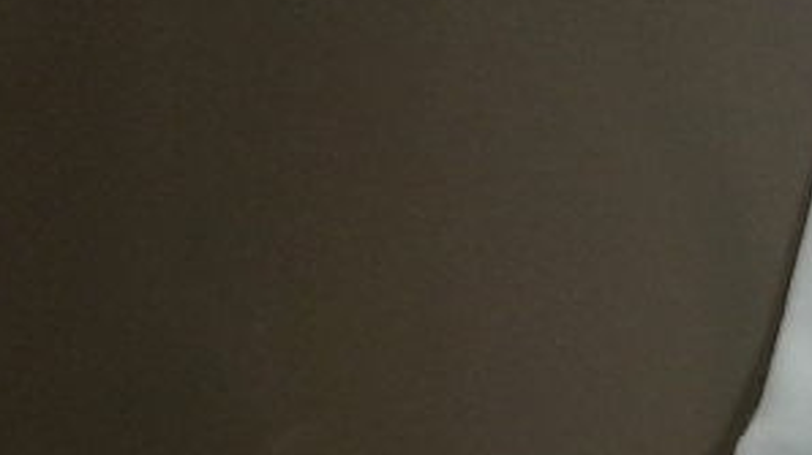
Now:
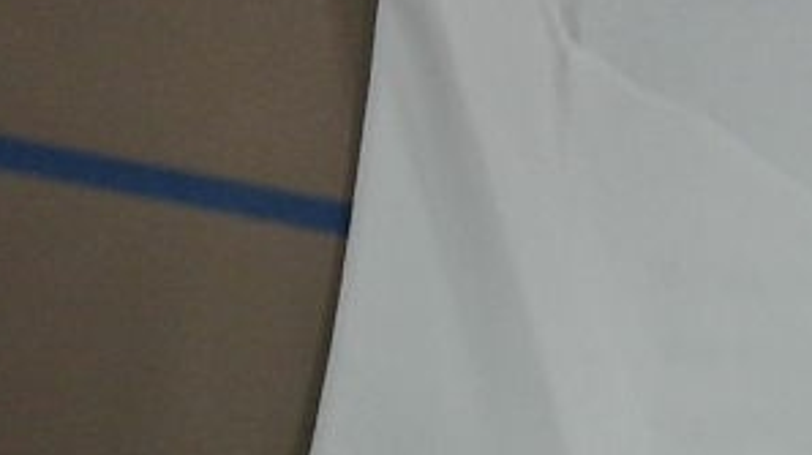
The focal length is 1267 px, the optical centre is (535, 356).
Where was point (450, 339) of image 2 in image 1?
out of view
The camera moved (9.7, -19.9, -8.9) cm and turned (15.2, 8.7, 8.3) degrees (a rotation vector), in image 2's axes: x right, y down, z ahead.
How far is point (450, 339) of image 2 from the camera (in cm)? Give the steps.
In image 1: out of view, so can't triangulate
Depth by eye ~ 35.2 cm
